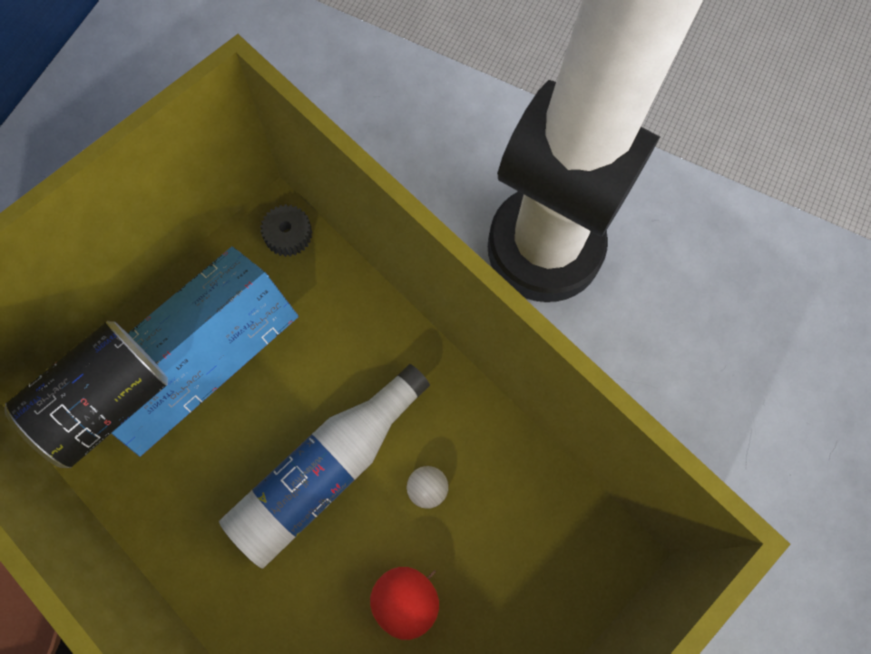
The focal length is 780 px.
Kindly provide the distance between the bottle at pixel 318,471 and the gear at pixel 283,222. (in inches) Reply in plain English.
Measured point to point, the bottle at pixel 318,471 and the gear at pixel 283,222 are 11.0 in apart.
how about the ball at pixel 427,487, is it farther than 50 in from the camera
no
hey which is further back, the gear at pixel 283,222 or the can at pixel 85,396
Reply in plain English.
From the camera's viewpoint, the farther of the gear at pixel 283,222 and the can at pixel 85,396 is the gear.
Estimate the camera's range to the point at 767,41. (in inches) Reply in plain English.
Judging by eye, the point at 767,41 is 79.5 in from the camera.
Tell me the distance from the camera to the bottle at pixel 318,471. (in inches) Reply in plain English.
The depth at the bottle at pixel 318,471 is 28.3 in.
